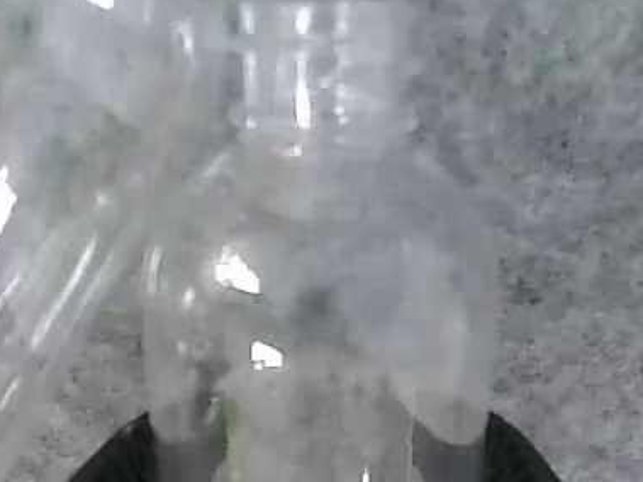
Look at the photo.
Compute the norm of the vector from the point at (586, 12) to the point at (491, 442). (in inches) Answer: around 2.4 in
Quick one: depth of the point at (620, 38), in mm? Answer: around 101 mm
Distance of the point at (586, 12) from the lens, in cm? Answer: around 10.0 cm
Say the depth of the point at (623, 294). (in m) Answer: around 0.112 m
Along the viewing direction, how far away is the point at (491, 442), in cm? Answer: around 11.3 cm
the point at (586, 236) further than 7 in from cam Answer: nope
